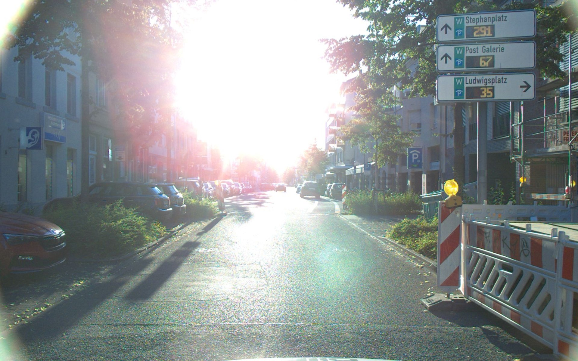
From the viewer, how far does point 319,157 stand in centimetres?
7553

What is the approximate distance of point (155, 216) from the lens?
15.2 meters

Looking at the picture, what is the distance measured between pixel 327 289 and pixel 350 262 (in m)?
2.49

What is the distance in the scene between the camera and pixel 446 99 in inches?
373

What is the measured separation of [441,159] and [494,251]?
2535cm

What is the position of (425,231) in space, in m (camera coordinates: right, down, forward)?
(3.15, 1.23, 11.61)

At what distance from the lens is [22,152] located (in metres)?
19.4

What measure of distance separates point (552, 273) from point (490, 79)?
19.1ft

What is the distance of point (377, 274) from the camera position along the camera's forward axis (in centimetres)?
819

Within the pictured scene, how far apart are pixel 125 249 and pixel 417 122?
28.3 m

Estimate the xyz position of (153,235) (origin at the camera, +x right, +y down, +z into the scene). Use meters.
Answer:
(-3.69, 1.45, 12.78)

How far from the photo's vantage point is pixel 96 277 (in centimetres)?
790

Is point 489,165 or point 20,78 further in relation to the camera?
point 489,165

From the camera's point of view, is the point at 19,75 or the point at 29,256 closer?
the point at 29,256

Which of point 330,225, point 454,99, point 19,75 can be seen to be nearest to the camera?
point 454,99

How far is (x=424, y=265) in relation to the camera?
29.8ft

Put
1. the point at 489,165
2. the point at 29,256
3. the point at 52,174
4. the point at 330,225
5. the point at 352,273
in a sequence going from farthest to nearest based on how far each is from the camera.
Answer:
the point at 489,165 → the point at 52,174 → the point at 330,225 → the point at 352,273 → the point at 29,256

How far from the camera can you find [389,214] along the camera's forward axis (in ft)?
72.8

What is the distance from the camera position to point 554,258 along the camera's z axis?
14.1 feet

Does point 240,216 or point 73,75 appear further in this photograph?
point 73,75

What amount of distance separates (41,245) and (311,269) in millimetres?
4317

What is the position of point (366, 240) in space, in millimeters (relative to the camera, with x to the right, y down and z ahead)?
(1924, 1590, 12904)

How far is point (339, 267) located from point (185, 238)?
593cm
